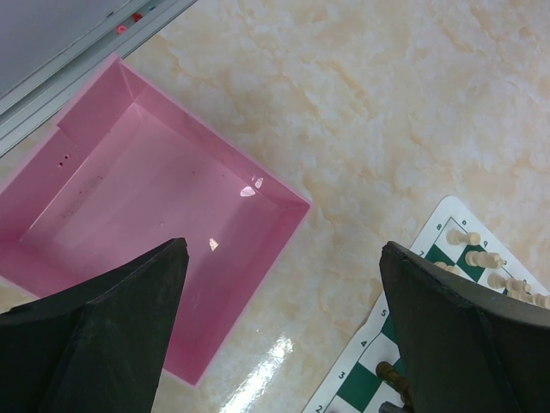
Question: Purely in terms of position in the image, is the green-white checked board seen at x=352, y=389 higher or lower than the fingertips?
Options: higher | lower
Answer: lower

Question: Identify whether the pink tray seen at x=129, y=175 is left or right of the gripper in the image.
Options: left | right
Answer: left

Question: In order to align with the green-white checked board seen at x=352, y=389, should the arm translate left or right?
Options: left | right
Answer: right

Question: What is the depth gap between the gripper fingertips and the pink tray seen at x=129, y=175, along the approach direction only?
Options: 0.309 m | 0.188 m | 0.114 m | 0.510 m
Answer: 0.114 m

